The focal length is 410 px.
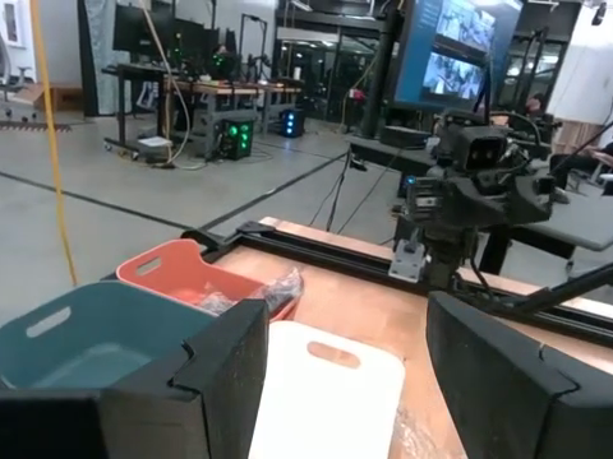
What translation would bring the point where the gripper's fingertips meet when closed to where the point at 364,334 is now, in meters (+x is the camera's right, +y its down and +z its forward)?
(0.070, 0.125, 0.461)

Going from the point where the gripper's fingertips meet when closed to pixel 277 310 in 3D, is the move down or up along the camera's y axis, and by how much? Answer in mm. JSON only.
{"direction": "down", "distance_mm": 69}

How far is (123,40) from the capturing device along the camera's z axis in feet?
14.377

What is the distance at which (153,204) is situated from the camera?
134.24 inches

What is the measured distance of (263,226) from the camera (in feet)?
2.775

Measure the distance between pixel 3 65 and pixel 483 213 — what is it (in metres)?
7.216

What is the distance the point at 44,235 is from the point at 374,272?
2668 millimetres

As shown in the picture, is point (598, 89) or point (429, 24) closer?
point (429, 24)

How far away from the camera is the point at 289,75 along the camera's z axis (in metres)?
5.631

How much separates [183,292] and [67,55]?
6.487 m

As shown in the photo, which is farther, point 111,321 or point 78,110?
point 78,110

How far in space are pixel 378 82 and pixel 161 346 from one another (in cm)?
110.8

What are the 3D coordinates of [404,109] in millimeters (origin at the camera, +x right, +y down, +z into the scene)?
(310, -383, 1314)

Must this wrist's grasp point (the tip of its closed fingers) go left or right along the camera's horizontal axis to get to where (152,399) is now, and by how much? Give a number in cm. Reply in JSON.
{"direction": "left", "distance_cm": 2.7}

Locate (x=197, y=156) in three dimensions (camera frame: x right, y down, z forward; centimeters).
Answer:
(-133.2, -89.5, 505.7)

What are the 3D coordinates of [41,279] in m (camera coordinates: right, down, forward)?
(-1.415, 0.269, 2.190)

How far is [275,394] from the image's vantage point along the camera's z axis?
0.430m

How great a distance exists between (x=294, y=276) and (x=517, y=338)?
0.437 m

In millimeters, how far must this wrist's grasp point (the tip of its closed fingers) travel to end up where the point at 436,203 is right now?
419

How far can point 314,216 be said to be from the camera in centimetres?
358.1

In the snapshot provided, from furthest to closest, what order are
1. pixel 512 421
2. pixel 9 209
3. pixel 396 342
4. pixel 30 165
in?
pixel 30 165 > pixel 9 209 > pixel 396 342 > pixel 512 421

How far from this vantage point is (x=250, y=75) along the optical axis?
17.532ft

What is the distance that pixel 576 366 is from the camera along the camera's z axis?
0.067 m

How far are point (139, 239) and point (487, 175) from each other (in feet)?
8.764

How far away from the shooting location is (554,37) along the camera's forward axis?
15.649 ft

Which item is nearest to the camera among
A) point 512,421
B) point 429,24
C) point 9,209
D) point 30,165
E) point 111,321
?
point 512,421

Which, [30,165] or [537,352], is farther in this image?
[30,165]
